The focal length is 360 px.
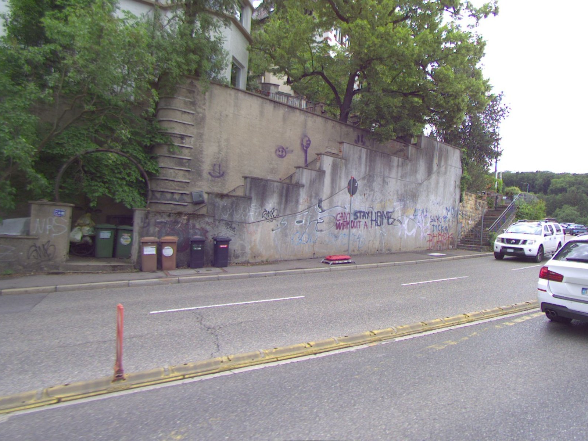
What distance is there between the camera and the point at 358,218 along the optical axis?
15.1 m

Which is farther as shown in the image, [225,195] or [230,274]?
[225,195]

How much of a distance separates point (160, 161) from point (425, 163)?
12116 millimetres

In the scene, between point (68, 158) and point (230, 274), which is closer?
point (230, 274)

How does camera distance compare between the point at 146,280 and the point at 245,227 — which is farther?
the point at 245,227

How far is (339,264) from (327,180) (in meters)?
3.45

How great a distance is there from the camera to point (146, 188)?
13.0 metres

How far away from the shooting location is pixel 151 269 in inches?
405

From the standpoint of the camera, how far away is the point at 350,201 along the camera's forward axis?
581 inches

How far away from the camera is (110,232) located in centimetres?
1234

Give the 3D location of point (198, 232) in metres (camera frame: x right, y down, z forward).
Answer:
(-2.94, 0.35, 11.44)

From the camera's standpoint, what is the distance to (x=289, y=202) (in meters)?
13.1

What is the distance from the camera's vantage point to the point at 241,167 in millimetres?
13991

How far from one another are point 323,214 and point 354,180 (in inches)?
77.1

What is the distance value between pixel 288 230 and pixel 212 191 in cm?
304

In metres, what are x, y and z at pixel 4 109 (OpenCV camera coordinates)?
(-7.02, -2.59, 9.26)

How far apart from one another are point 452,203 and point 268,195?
11.4 meters

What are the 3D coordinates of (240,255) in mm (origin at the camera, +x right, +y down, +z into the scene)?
(-1750, 1104, 12109)

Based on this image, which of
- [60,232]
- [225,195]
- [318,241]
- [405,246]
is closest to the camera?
[60,232]

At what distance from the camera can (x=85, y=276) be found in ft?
29.8

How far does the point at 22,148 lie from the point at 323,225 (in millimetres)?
9253

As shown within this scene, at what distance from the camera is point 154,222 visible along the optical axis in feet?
35.9

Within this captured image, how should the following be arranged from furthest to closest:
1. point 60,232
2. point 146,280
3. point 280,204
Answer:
1. point 280,204
2. point 60,232
3. point 146,280
